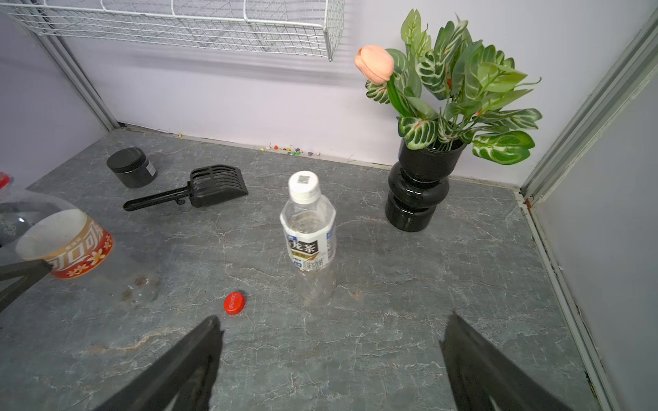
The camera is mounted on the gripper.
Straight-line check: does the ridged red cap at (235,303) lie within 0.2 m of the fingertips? no
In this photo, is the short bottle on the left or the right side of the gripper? left
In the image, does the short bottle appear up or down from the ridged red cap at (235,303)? up
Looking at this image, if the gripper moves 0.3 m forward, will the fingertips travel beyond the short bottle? yes
